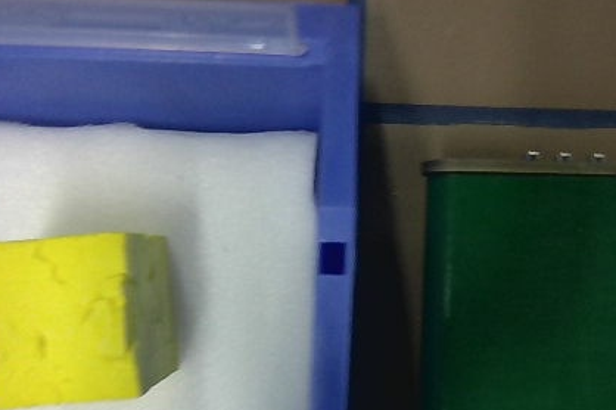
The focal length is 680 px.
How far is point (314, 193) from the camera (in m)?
0.316
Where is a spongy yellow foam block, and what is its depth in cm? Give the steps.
Position in the image: (75, 308)
Edges: (66, 237), (81, 400)
Apparent size = sqrt((81 - 66)**2 + (400 - 237)**2) = 164 px
Physical size ~ 6.0 cm
Depth = focal length * physical size / apparent size = 680 * 6.0 / 164 = 24.9 cm
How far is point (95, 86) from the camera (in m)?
0.284
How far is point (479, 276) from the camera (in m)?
0.280
